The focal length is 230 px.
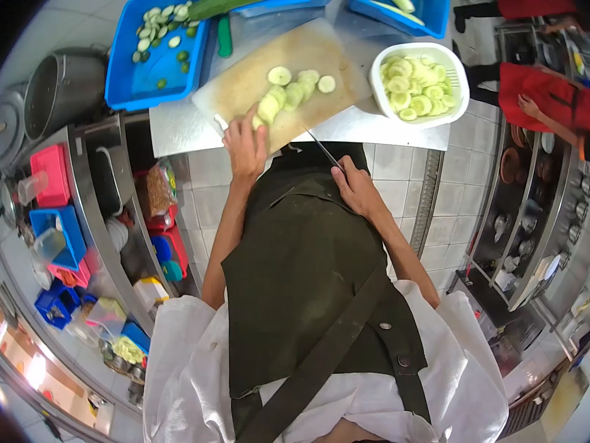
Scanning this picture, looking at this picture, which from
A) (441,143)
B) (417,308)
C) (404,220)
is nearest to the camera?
(417,308)

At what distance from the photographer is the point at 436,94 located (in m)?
0.409

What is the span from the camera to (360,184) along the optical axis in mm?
438

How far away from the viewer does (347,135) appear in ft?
1.655

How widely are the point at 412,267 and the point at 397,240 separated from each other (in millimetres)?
65

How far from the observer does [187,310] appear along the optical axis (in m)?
0.295

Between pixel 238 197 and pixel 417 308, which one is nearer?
pixel 417 308

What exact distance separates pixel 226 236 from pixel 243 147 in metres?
0.180

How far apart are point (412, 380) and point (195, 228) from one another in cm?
161.1

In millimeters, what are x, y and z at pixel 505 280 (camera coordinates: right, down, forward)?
(1728, 469, 1209)

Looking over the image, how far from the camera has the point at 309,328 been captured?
198mm

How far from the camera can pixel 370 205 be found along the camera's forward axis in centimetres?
43.6

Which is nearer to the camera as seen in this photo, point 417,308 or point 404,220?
point 417,308

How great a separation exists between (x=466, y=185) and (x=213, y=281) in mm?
2023

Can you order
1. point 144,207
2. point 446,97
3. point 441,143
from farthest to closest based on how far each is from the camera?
1. point 144,207
2. point 441,143
3. point 446,97

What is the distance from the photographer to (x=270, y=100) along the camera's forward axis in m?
0.417

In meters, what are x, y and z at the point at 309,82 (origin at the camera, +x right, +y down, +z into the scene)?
(0.025, -0.285, 0.402)

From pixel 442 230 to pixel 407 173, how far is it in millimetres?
706

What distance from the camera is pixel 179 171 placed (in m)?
1.324

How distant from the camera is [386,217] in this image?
437mm

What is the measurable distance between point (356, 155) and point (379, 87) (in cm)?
38.2

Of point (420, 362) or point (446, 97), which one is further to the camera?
point (446, 97)

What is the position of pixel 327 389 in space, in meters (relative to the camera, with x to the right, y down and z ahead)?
(0.026, 0.147, 0.158)
